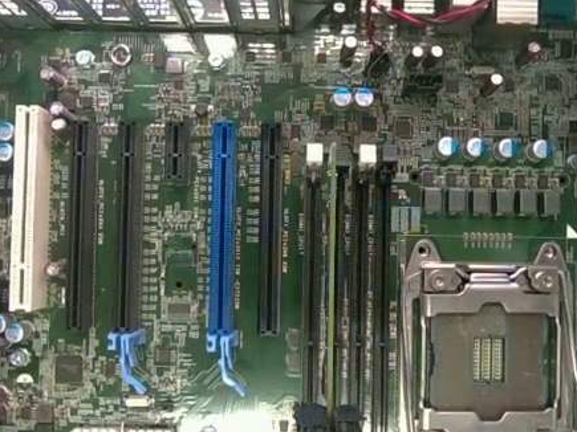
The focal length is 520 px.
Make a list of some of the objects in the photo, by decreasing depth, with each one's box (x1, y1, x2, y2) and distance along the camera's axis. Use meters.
- black memory slot: [113, 122, 145, 330], 0.229 m
- black memory slot: [257, 123, 283, 337], 0.228 m
- black memory slot: [66, 122, 98, 330], 0.226 m
- cylindrical capacitor: [525, 139, 550, 163], 0.225 m
- cylindrical capacitor: [492, 138, 516, 162], 0.225 m
- cylindrical capacitor: [463, 136, 485, 160], 0.224 m
- cylindrical capacitor: [332, 87, 353, 109], 0.224 m
- cylindrical capacitor: [340, 36, 358, 66], 0.224 m
- cylindrical capacitor: [515, 41, 543, 66], 0.223 m
- cylindrical capacitor: [354, 87, 375, 109], 0.223 m
- cylindrical capacitor: [423, 45, 444, 70], 0.222 m
- cylindrical capacitor: [480, 73, 504, 98], 0.221 m
- cylindrical capacitor: [4, 321, 34, 345], 0.219 m
- blue expansion slot: [207, 121, 244, 395], 0.219 m
- white expansion slot: [9, 106, 52, 311], 0.217 m

